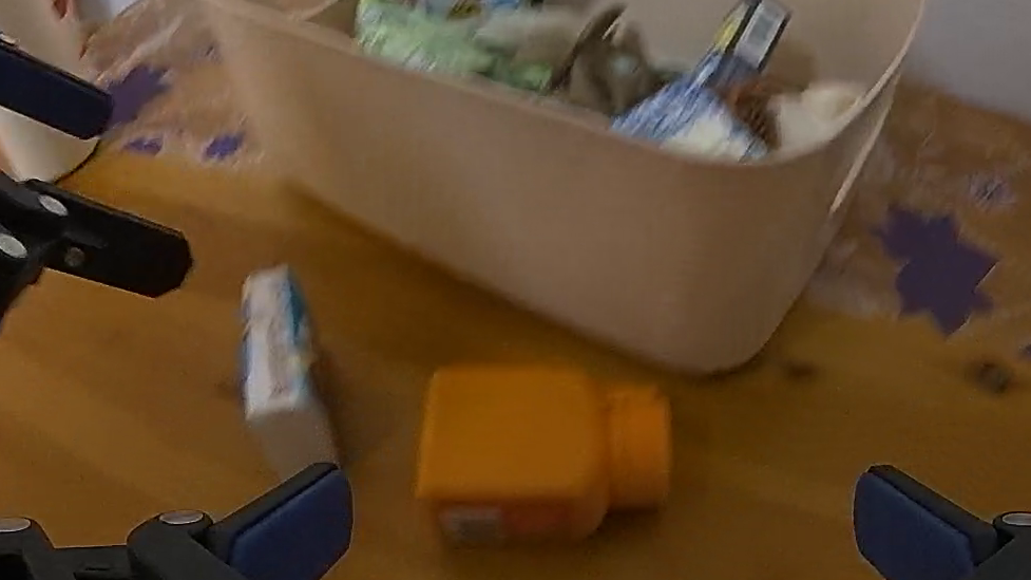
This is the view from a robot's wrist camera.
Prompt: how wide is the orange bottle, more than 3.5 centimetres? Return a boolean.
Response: True

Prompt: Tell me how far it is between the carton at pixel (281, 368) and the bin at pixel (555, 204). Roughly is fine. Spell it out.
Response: Eleven centimetres

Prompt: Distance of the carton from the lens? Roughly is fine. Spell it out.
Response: Twenty-four centimetres

